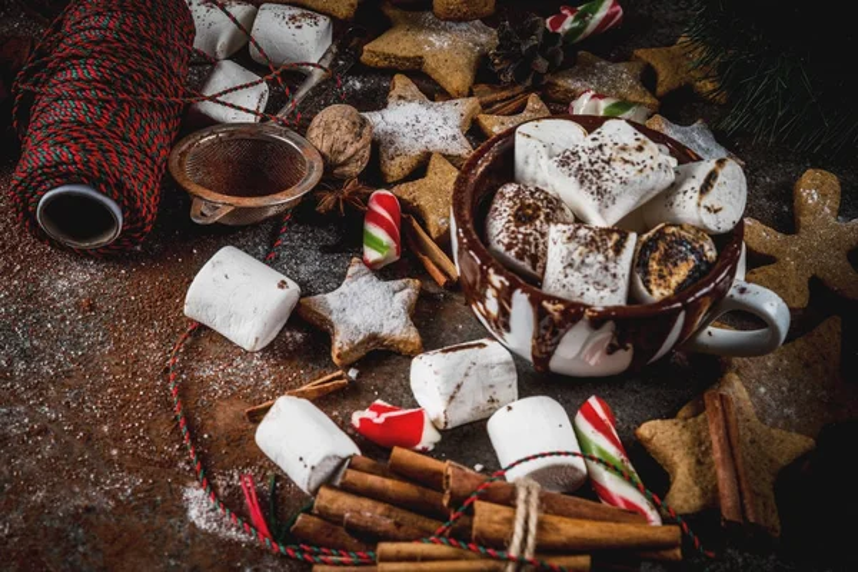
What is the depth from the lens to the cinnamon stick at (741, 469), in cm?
41.1
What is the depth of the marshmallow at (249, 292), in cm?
45.3
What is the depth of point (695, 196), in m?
0.417
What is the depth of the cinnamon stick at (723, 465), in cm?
41.2
